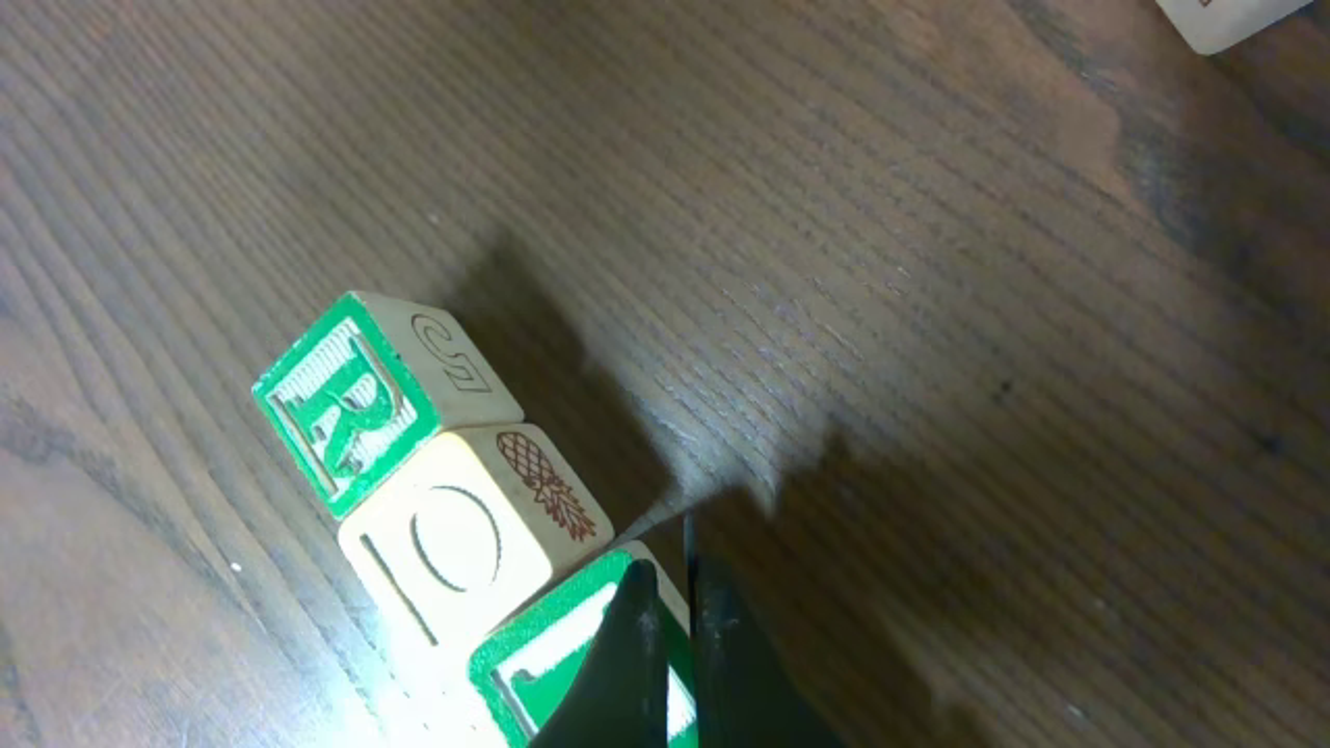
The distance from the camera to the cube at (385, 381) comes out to 112 mm.
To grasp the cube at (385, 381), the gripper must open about 38 mm.
